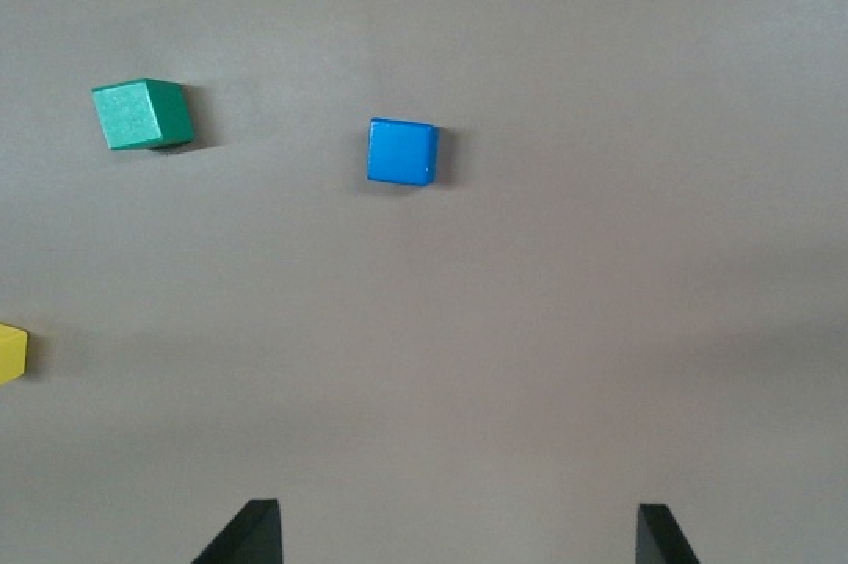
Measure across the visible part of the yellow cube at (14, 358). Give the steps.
Physical span ≈ 5.0 cm
Edges: (14, 328), (14, 378)
Span in pixels = 378 − 328 = 50 px
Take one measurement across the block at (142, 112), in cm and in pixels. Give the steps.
Physical span ≈ 5.3 cm
Edges: (137, 80), (149, 147)
Span in pixels = √((149 − 137)² + (147 − 80)²) = 68 px
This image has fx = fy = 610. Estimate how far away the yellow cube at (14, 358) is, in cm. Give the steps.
Distance = focal length × physical span ÷ span in pixels = 610 × 5.0 ÷ 50 = 61.0 cm
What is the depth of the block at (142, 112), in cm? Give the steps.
Distance = focal length × physical span ÷ span in pixels = 610 × 5.3 ÷ 68 = 47.5 cm
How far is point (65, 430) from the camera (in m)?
0.62
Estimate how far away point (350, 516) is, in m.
0.63
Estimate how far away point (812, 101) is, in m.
0.51
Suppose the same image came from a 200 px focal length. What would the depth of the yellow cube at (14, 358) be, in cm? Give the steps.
Distance = focal length × physical span ÷ span in pixels = 200 × 5.0 ÷ 50 = 20.0 cm
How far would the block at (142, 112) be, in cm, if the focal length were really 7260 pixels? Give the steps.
Distance = focal length × physical span ÷ span in pixels = 7260 × 5.3 ÷ 68 = 565.9 cm
